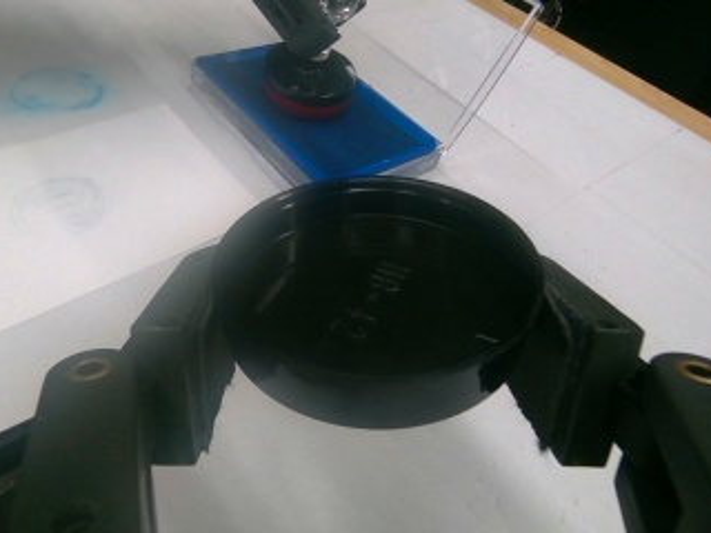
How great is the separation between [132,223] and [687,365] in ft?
0.684

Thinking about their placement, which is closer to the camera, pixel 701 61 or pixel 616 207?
pixel 616 207

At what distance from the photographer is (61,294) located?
0.183 m

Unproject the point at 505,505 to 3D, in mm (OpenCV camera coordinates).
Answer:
(51, 82, 169)

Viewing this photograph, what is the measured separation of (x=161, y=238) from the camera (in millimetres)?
211

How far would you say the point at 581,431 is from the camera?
8.0 centimetres

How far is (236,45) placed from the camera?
33.6 cm

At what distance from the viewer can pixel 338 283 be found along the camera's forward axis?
4.54 inches

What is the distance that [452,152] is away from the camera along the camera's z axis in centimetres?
30.3

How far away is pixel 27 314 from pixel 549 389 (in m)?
0.182

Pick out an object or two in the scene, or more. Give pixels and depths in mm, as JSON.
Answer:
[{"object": "round black cap", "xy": [381, 296], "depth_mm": 110}]

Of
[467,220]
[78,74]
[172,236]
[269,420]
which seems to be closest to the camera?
[467,220]

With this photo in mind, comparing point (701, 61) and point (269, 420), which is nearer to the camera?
point (269, 420)

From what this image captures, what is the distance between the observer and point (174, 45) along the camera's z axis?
31.9 cm

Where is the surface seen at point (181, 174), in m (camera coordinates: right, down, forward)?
(-0.089, -0.047, 0.240)

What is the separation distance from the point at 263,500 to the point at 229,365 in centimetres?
8.3

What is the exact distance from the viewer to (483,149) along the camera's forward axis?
311mm

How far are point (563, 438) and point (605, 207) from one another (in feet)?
0.828
